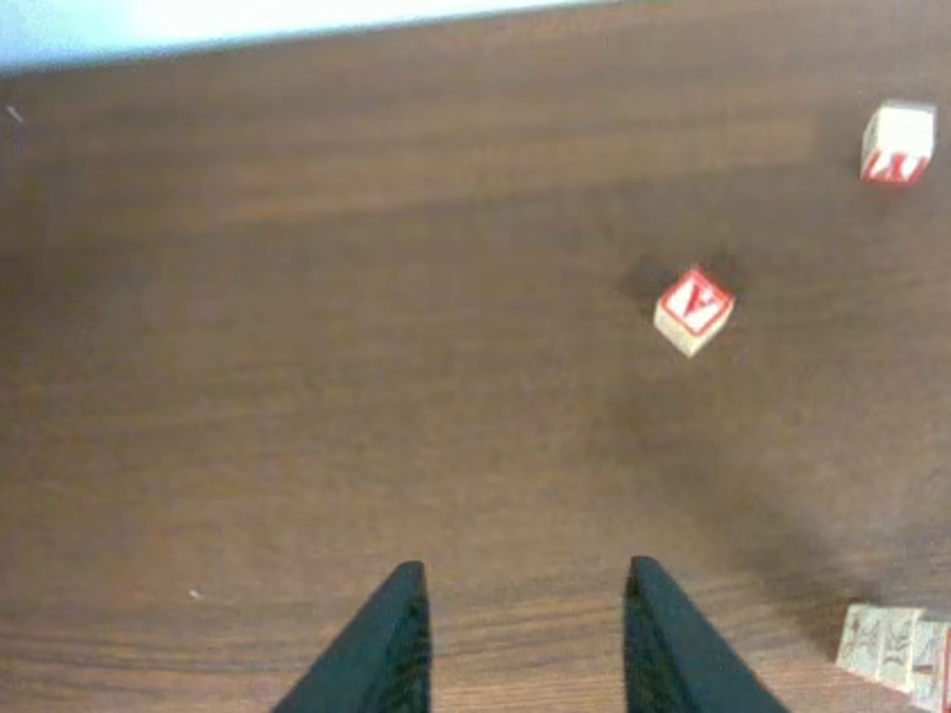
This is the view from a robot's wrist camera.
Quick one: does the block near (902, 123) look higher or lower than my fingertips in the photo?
Higher.
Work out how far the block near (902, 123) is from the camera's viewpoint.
Approximately 42.9 centimetres.
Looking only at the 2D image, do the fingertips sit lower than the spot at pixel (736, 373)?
Yes.
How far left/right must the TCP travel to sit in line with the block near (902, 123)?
Right: 21.6 centimetres.
